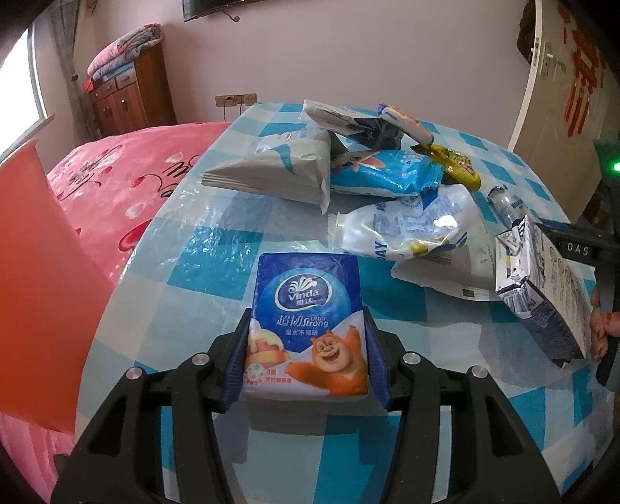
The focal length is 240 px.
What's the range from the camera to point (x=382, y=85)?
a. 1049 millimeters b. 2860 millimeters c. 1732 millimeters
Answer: a.
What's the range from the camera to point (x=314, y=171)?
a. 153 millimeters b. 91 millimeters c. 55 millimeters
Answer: a.
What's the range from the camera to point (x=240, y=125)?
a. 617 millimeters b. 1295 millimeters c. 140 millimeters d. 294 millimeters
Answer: d.
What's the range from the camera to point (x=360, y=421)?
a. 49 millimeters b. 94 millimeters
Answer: b.
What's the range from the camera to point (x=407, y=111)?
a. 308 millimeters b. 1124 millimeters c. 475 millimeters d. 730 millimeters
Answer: b.
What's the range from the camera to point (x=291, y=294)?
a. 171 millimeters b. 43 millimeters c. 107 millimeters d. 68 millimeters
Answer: c.
